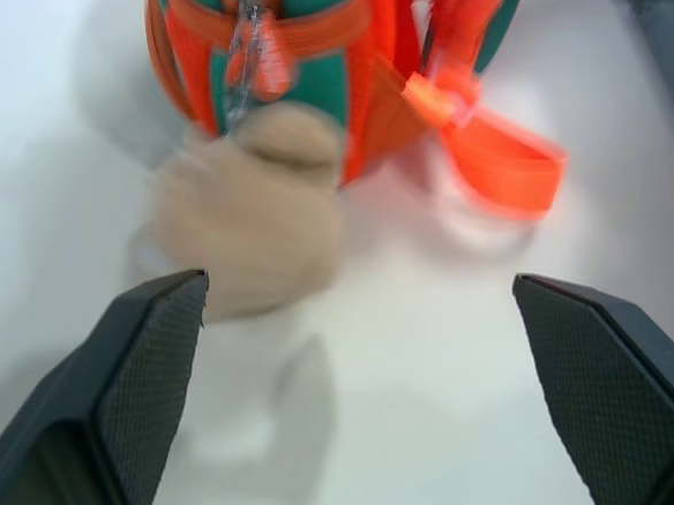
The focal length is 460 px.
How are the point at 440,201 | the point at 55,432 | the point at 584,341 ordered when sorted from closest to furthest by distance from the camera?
the point at 55,432, the point at 584,341, the point at 440,201

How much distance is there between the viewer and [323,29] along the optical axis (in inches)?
5.76

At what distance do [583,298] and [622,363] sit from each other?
1.4 cm

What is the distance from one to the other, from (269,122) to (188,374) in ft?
0.288

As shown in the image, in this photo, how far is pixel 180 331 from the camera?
87 mm

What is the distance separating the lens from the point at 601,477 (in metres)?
0.074

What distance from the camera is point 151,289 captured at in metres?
0.082

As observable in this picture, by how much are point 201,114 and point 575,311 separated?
0.149m

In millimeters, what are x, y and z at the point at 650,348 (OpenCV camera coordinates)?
(46, 14, 67)

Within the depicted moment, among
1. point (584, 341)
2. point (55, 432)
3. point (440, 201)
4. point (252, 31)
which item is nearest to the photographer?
point (55, 432)

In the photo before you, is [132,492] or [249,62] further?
[249,62]

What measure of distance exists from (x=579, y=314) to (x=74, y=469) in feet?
0.270

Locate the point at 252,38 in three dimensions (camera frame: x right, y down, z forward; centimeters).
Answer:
(-2.7, -6.8, 14.4)

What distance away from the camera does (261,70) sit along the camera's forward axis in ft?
0.478

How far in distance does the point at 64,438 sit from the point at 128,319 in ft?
0.065

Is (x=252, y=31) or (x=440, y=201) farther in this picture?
(x=440, y=201)

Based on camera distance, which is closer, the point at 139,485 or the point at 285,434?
the point at 139,485

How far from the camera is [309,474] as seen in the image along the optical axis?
0.169 m

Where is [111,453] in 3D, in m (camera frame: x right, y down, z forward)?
(-0.031, 0.028, 0.062)

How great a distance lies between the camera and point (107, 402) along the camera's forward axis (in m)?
0.059

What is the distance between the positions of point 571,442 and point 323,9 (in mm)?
135

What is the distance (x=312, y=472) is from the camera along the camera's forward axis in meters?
0.169

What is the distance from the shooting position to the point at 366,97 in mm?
171
